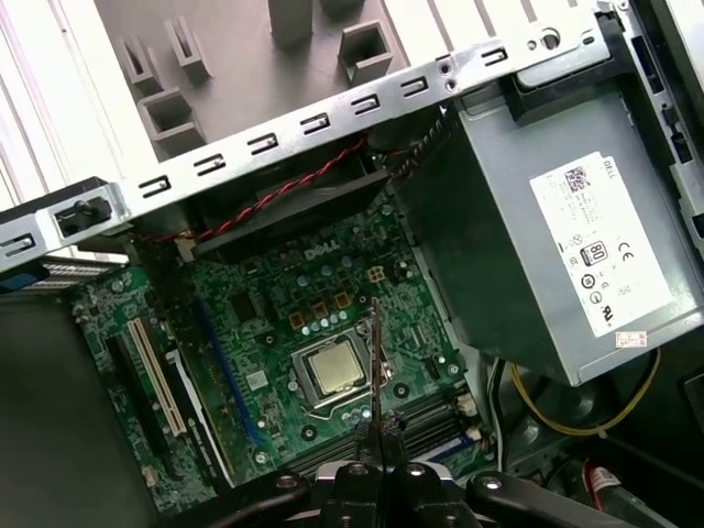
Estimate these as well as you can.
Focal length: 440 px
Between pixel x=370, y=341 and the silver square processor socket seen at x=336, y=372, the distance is 1.3 inches.
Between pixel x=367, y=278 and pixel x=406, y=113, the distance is 6.6 inches.
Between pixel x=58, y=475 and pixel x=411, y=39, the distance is 15.2 inches.
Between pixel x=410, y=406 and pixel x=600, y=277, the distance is 7.1 inches.
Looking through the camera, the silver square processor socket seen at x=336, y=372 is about 12.6 inches away.
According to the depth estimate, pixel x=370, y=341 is 12.7 inches from the camera.
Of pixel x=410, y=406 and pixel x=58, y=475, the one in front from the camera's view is pixel x=58, y=475.
